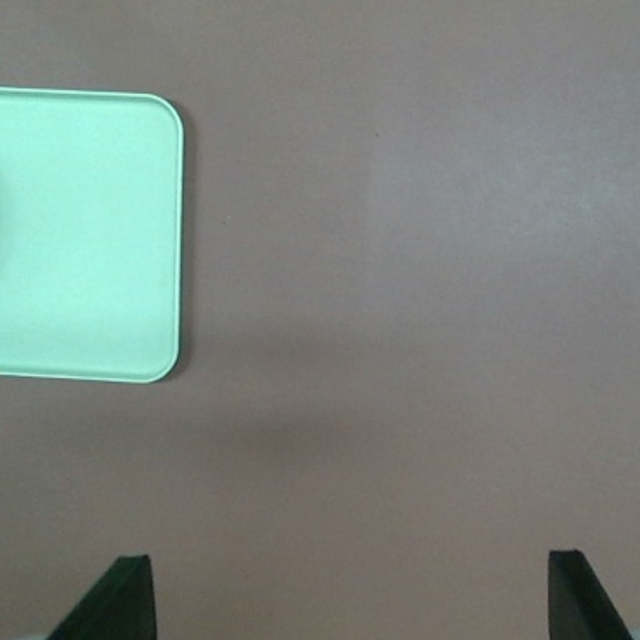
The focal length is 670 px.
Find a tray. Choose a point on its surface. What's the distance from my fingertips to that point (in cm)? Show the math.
Where the fingertips would meet: at (352, 562), depth ~ 16.4 cm
Tray: at (39, 271), depth ~ 63.1 cm
Ahead = object depth - fingertip depth = 63.1 - 16.4 = 46.7 cm
Right of the fingertips ~ -32.7 cm
Down from the fingertips ~ -10.4 cm
Straight-line distance = sqrt(ahead**2 + right**2 + down**2) = sqrt(46.7**2 + (-32.7)**2 + (-10.4)**2) = 58.0 cm
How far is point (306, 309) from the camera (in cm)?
63.2
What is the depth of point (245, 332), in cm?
63.6
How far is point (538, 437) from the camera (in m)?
0.64
